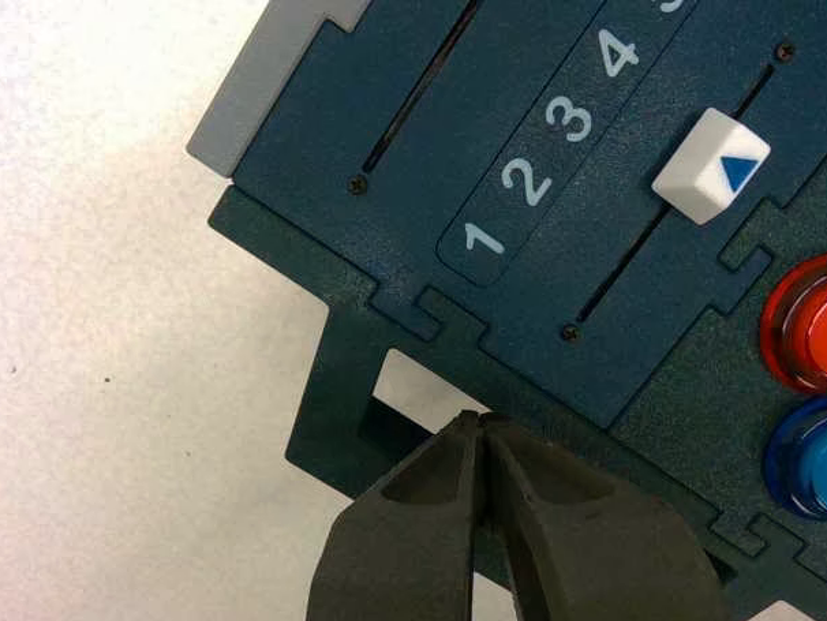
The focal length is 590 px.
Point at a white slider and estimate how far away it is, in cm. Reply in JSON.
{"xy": [711, 165], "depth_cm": 10.3}
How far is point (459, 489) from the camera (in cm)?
9.4
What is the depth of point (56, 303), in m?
0.15
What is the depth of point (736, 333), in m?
0.13
